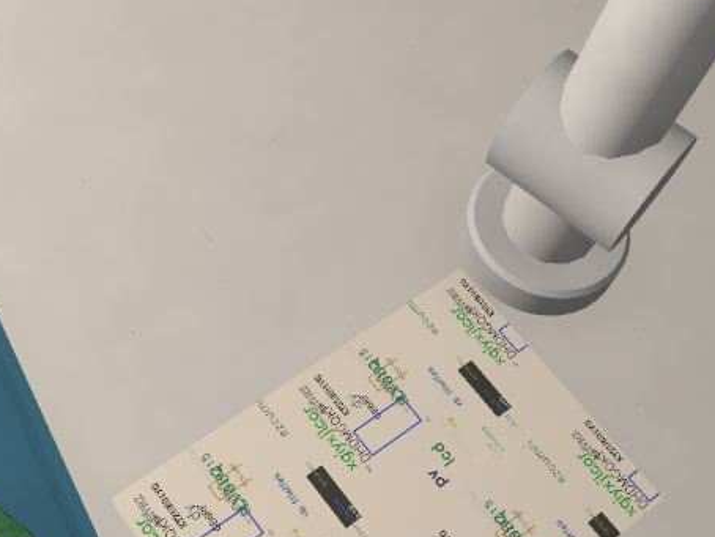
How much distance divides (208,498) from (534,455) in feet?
0.719

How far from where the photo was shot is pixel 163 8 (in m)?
0.934

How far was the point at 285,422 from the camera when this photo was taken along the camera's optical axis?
2.562 feet

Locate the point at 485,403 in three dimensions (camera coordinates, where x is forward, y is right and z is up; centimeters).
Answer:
(80.9, 8.7, -9.2)

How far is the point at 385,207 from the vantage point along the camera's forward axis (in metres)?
0.874

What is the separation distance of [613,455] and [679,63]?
28.0 centimetres

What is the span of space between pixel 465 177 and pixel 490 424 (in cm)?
19.9

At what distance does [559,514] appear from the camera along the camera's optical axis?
0.778 m

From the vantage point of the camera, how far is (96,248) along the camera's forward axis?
82.3 cm

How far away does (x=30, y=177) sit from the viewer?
0.843m

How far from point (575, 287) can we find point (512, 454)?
124 millimetres

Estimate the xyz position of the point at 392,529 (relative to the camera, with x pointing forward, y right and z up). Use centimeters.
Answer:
(75.7, 2.3, -16.7)

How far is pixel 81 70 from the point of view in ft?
2.935

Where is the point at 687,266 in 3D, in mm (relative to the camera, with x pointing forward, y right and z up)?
(887, 244, 1)

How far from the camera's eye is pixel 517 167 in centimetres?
75.4

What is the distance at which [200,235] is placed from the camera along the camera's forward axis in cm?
84.0
